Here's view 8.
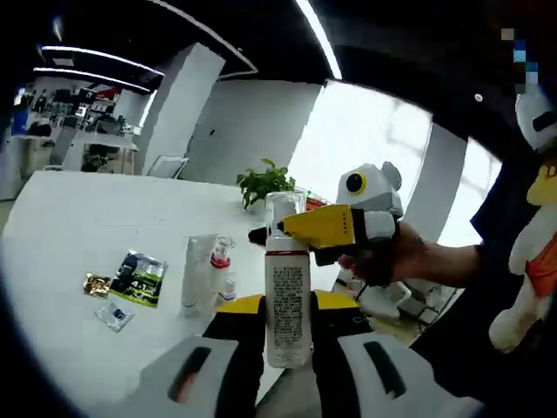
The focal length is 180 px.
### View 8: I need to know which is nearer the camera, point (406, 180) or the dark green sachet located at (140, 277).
the dark green sachet located at (140, 277)

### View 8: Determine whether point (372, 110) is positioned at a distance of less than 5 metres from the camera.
yes

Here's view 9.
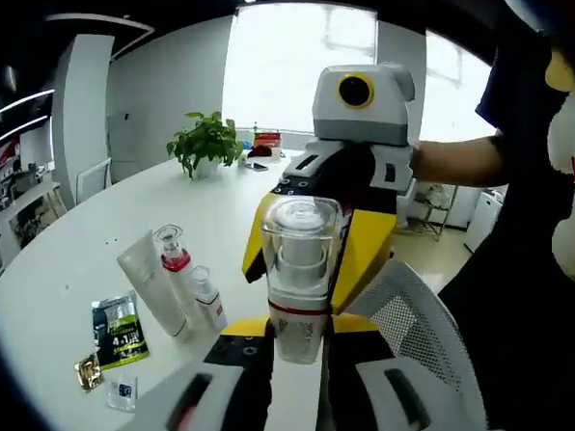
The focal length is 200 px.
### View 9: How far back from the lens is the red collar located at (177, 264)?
0.24 metres

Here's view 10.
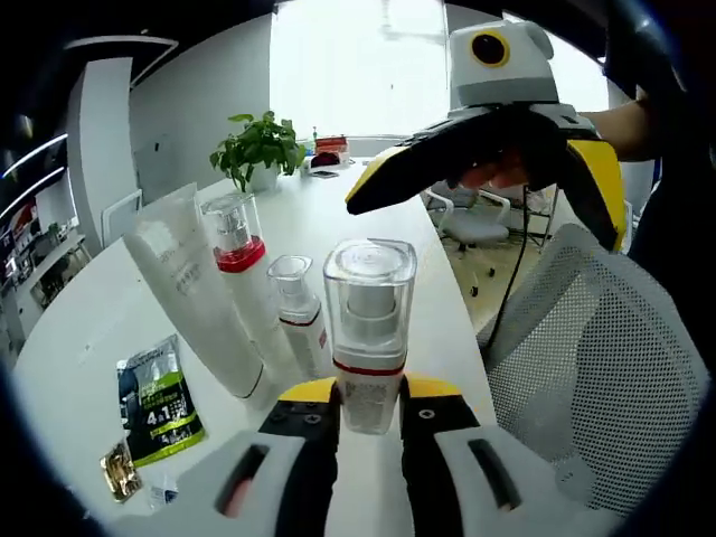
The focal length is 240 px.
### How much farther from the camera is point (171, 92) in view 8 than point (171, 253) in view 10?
1.88 metres

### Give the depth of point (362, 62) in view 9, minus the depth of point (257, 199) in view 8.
0.70 metres

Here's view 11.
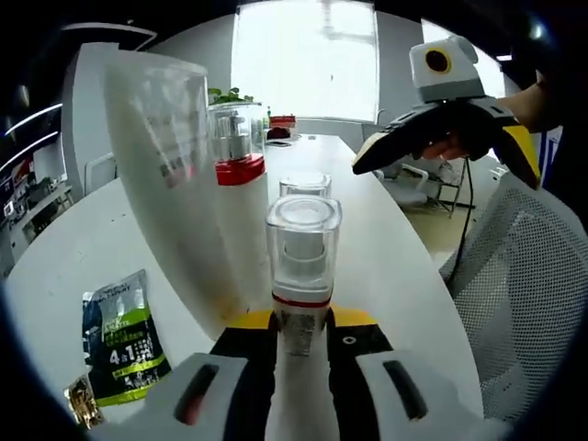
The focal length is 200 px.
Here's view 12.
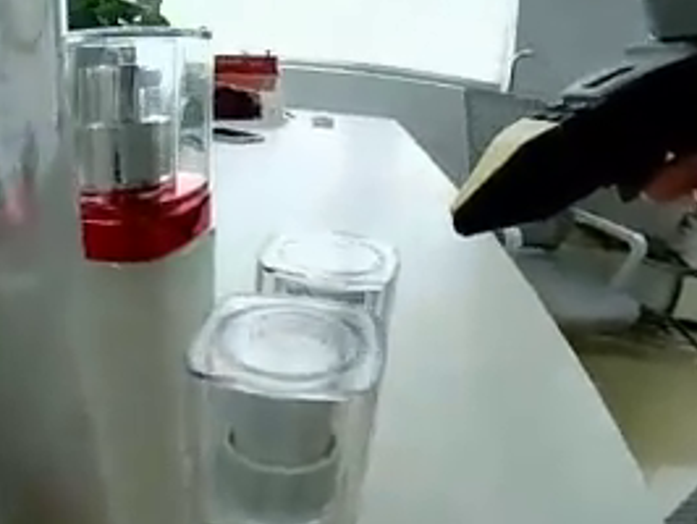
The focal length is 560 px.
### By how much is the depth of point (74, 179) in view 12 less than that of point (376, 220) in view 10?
0.46 metres

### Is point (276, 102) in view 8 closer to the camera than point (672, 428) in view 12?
no

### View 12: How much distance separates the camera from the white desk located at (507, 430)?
0.27 metres

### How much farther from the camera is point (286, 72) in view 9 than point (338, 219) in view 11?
1.91 metres

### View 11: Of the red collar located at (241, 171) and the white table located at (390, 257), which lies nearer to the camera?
the red collar

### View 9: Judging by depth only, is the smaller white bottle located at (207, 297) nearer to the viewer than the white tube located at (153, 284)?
no

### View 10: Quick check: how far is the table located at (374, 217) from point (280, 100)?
2.27 metres

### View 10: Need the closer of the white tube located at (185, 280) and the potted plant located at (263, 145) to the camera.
the white tube

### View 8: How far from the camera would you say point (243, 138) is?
3.01 metres

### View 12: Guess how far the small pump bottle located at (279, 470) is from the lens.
0.07 metres

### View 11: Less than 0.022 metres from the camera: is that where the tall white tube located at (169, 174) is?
no

